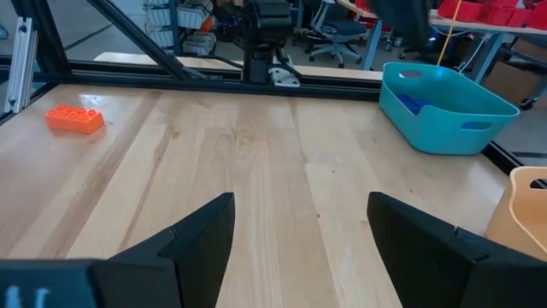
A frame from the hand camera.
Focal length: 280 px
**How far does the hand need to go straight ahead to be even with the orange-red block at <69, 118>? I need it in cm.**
Around 26 centimeters forward.

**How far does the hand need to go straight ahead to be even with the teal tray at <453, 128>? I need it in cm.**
Around 27 centimeters forward.

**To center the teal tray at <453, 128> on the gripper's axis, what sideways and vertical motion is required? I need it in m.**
Go 0.23 meters to the right and 0.04 meters down.

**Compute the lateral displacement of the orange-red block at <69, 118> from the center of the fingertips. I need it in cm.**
Probably 29 centimeters to the left.

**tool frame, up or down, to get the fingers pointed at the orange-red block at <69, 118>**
Move the gripper down.

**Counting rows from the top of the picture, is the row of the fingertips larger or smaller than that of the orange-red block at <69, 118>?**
The row number is larger for the fingertips.

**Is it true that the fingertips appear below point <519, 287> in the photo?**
No.

